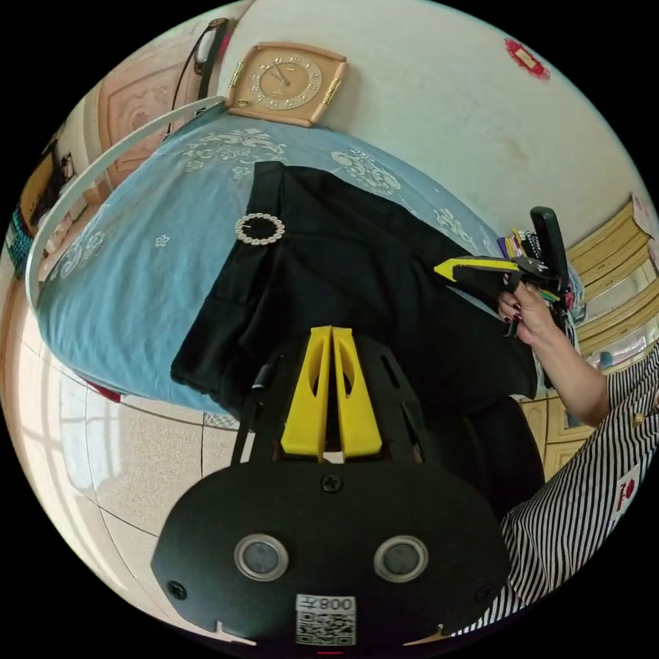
Query: What's the depth to the surface at (449, 231)?
a: 56.7 centimeters
b: 37.5 centimeters
c: 24.8 centimeters
Result: a
Query: Is the surface at (453, 216) more distant from the camera than 120 centimeters?
a: Yes
b: No
Result: b
Query: What distance separates the surface at (188, 317) from the camera?
a: 13.7 centimeters
b: 19.6 centimeters
Result: b
Query: camera to the surface at (233, 191) distance pls
a: 28.8 centimeters
b: 16.0 centimeters
Result: a
Query: How far from the camera would you say the surface at (162, 326) is?
a: 18.1 centimeters
b: 9.3 centimeters
c: 35.1 centimeters
Result: a
Query: Please report the distance between the lens and the surface at (374, 178).
a: 13.5 centimeters
b: 25.8 centimeters
c: 49.6 centimeters
d: 7.0 centimeters
Result: c
